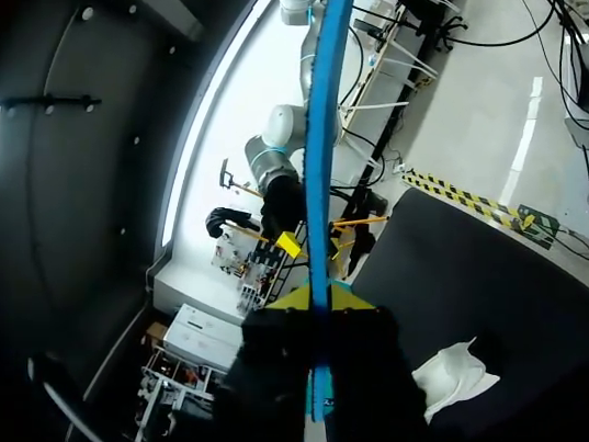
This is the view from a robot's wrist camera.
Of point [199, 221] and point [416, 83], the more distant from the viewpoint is point [199, 221].
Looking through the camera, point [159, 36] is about 174 centimetres away.
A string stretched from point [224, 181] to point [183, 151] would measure 87 centimetres.
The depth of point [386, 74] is 253 centimetres.
